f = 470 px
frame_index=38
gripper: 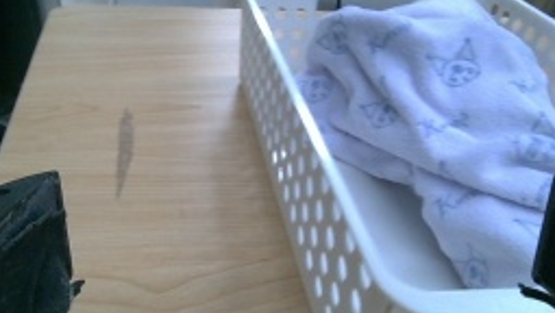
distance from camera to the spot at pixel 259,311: 212 millimeters
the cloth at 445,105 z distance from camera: 242 millimeters
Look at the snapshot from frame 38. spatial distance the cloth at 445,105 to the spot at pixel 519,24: 165 millimeters
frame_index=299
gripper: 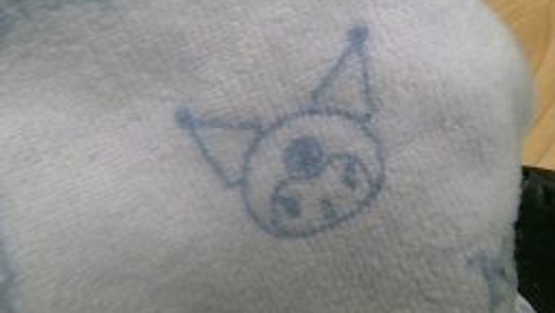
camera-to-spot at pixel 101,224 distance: 61 millimeters
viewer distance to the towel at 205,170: 66 millimeters
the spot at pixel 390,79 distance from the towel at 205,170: 29 millimeters
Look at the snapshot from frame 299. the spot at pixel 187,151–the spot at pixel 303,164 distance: 16 millimeters
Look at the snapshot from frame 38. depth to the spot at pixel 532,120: 224 millimeters
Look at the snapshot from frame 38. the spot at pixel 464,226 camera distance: 211 millimeters
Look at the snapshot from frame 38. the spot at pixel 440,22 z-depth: 261 millimeters
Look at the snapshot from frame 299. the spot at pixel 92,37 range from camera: 60 millimeters
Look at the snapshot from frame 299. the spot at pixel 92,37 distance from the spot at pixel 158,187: 21 millimeters
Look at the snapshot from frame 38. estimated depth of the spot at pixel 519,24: 359 millimeters
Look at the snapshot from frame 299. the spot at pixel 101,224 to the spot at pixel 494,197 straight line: 55 millimeters
